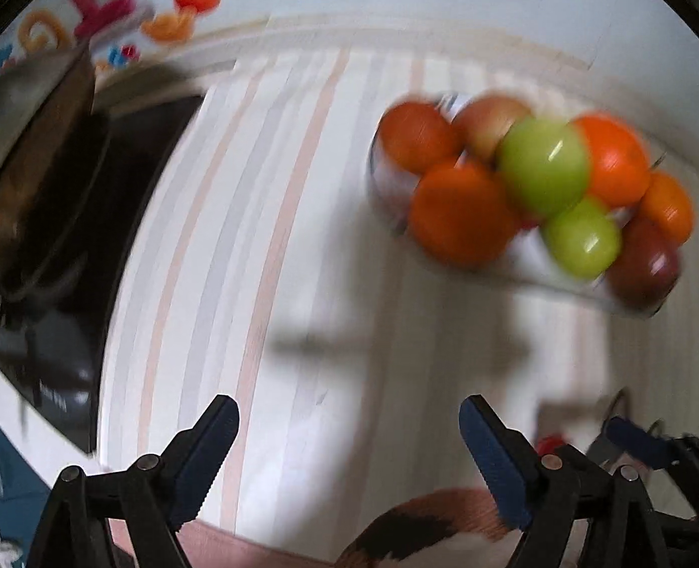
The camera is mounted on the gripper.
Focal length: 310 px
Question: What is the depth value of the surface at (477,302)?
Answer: 19.1 centimeters

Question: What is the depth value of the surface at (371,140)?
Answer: 23.7 centimeters

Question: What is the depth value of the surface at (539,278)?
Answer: 18.1 centimeters

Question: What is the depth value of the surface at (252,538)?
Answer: 15.5 centimeters

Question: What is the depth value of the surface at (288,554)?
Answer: 15.0 centimeters

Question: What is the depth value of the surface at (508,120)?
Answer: 15.8 centimeters

